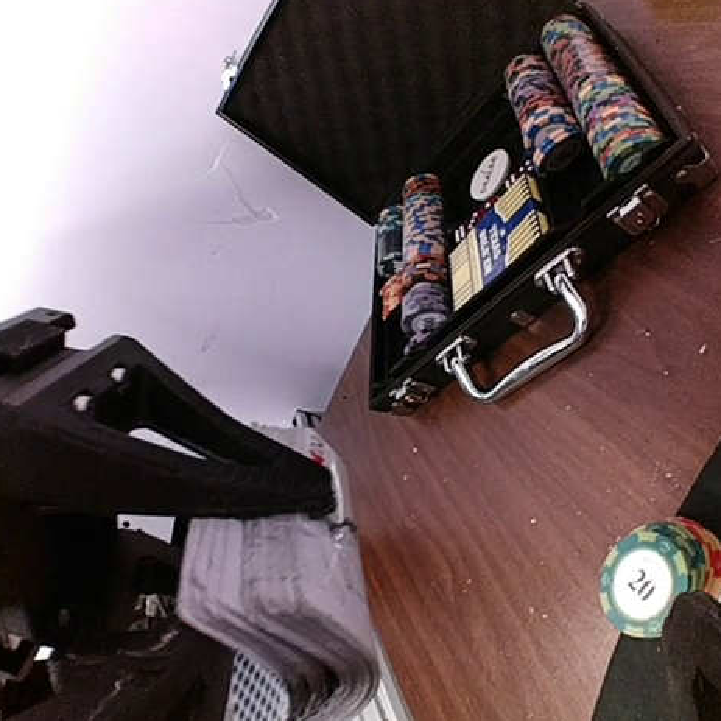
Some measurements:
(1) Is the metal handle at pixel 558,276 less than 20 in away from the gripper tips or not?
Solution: Yes.
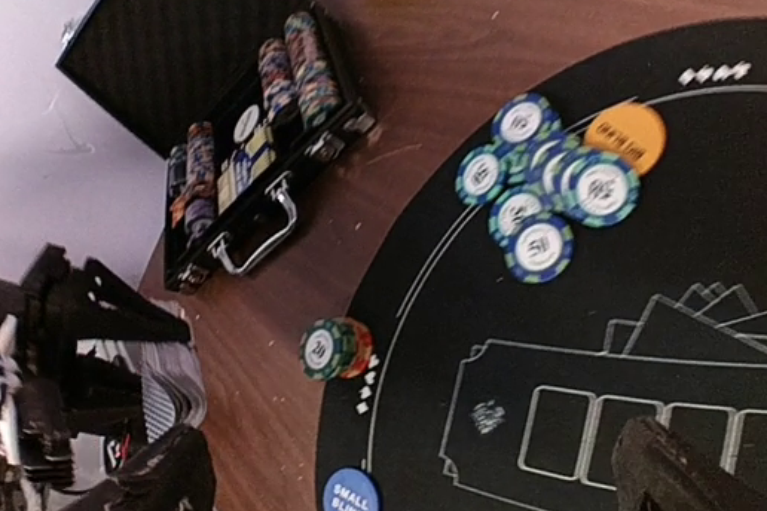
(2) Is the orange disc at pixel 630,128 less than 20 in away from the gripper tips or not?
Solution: Yes.
